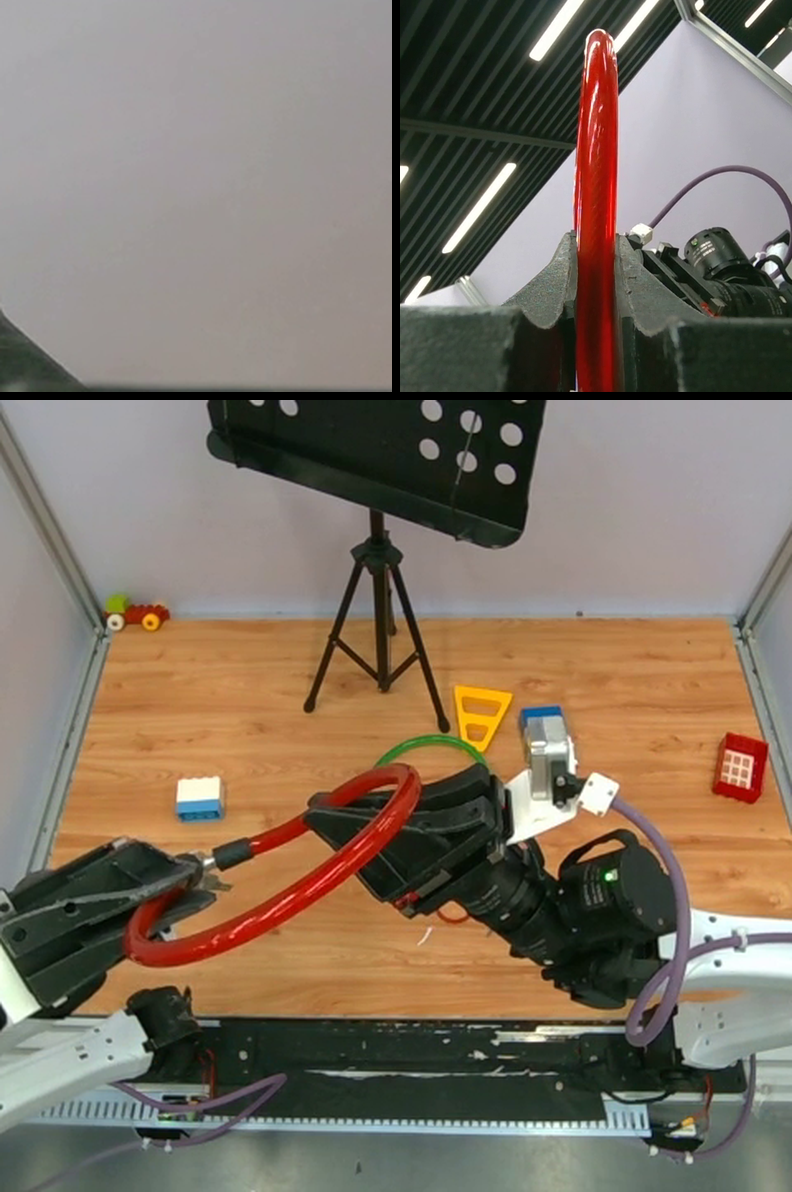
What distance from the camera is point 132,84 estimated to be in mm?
690

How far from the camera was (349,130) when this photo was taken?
0.756 m

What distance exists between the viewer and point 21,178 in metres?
0.673

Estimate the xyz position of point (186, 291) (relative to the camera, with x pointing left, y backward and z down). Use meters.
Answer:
(0.011, -0.733, 0.078)

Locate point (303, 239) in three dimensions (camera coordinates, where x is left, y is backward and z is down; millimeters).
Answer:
(-81, -759, 35)

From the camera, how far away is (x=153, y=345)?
2.401ft

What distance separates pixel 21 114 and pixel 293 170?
0.227 meters

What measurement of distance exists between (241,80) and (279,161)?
74 millimetres

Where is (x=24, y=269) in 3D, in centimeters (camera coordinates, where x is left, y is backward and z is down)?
(13.6, -68.6, 6.0)

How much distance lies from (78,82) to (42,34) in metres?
0.047

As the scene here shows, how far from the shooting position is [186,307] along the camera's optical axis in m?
0.735

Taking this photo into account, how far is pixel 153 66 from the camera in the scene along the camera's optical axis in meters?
0.694

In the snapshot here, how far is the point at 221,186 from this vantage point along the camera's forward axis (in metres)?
0.728

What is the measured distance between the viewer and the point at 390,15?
751mm

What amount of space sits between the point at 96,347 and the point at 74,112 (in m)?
0.194

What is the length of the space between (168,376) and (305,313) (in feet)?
0.410

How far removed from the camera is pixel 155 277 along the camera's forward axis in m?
0.723
